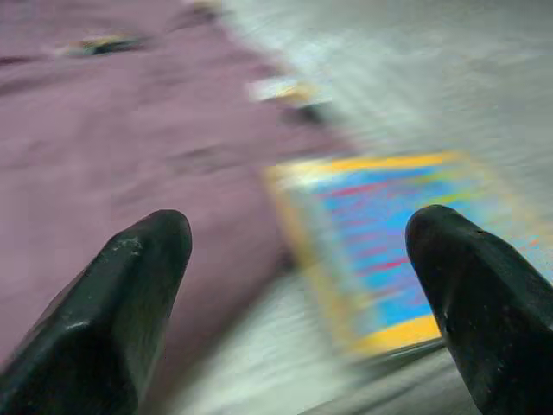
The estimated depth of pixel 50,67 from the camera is 16.6 inches.
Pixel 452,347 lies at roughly 3.1 inches from the camera.
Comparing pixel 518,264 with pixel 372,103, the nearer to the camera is pixel 518,264.
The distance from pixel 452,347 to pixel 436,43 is 23.8 inches.
